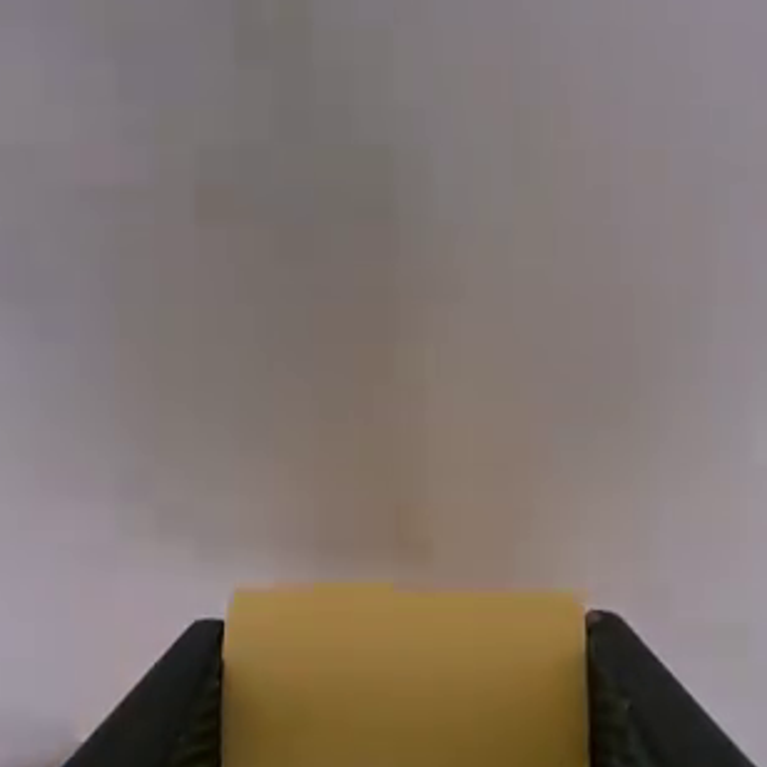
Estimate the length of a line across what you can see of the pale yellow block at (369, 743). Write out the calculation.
True size ≈ 3.1 cm
Opposite edges: (225, 743), (586, 743)
Size in the image = 586 − 225 = 361 px
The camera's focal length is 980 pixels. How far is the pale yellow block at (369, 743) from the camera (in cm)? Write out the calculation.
Distance from the camera = focal length × true size / size in the image = 980 × 3.1 / 361 = 8.4 cm
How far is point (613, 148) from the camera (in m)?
0.101
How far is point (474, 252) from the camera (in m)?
0.108
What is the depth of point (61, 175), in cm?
10.4
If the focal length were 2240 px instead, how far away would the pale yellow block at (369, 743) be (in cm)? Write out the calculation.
Distance from the camera = focal length × true size / size in the image = 2240 × 3.1 / 361 = 19.2 cm
